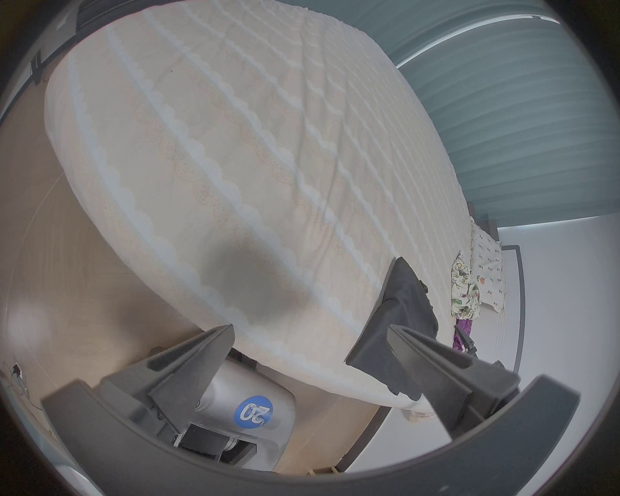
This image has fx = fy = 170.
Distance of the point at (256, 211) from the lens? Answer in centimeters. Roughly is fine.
The camera is 15 cm from the point at (256, 211).
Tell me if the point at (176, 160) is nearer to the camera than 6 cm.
No
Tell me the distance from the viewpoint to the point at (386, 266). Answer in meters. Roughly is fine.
Looks like 0.27 m.
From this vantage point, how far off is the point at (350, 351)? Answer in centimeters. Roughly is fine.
The depth is 21 cm.
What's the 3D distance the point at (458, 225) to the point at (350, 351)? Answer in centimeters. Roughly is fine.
92 cm
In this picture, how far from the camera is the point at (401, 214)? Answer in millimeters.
I'd estimate 312 mm.
